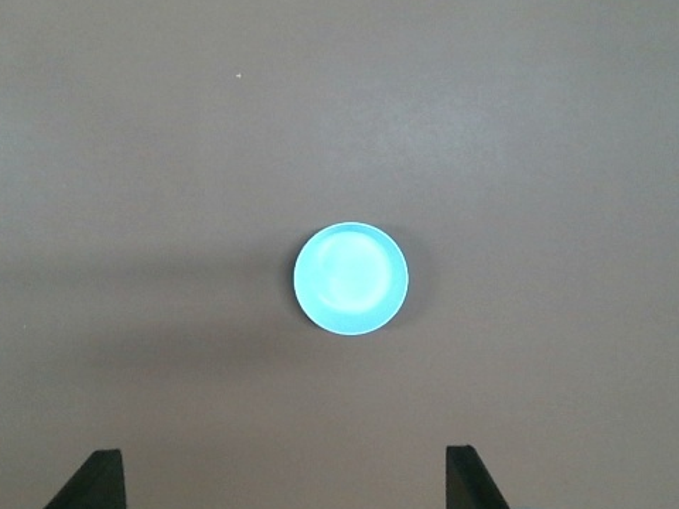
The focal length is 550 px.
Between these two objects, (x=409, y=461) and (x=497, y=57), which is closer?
(x=497, y=57)

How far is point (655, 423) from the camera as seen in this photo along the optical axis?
0.643 m

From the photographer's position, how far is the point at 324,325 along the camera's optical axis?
23.37 inches

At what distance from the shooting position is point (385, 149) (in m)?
0.601

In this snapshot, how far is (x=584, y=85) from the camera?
0.594 m

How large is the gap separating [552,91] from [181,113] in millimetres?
402

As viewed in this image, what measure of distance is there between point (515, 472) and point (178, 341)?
1.397 feet

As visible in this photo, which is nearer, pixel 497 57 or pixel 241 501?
pixel 497 57

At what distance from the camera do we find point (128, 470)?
648 millimetres

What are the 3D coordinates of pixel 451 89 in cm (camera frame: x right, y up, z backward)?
(12.1, 17.7, -59.3)

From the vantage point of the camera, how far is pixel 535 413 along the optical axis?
641 millimetres

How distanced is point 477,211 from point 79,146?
1.468 feet

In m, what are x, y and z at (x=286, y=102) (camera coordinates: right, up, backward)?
(-0.058, 0.165, -0.594)

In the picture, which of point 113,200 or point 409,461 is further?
point 409,461

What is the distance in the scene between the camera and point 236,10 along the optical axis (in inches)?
22.90

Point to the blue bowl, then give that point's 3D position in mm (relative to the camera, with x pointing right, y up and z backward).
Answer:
[351, 279], at (13, -28, -613)

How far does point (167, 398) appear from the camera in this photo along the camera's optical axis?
2.090ft

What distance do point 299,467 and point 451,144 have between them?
1.357ft
